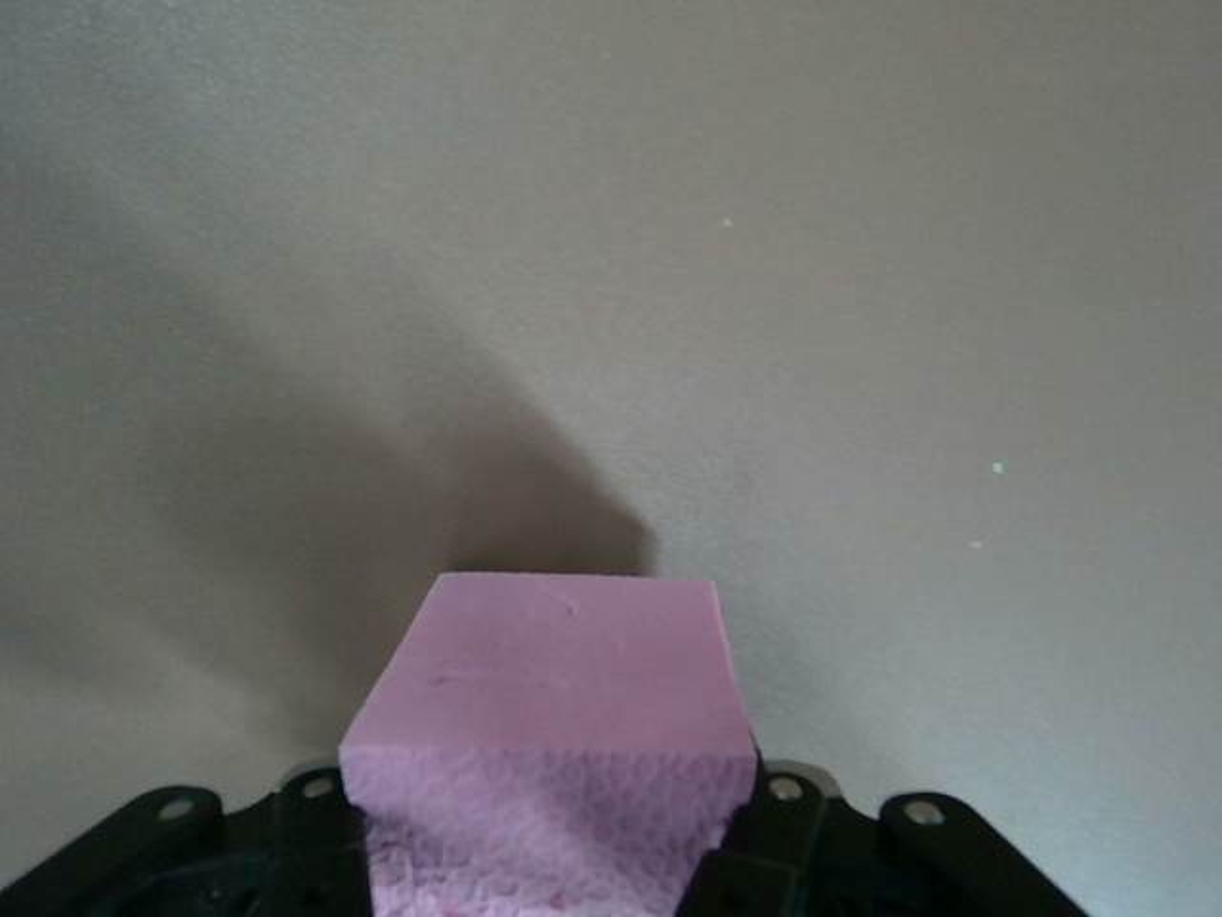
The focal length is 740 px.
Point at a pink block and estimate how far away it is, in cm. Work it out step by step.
Pixel: (548, 749)
Edge pixels: (342, 745), (753, 745)
Size in pixels = 753 − 342 = 411 px
Physical size ≈ 5.9 cm
Depth = focal length × physical size / size in pixels = 740 × 5.9 / 411 = 10.6 cm
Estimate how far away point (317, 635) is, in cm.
16.0
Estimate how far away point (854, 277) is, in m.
0.172
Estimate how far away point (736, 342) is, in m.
0.168
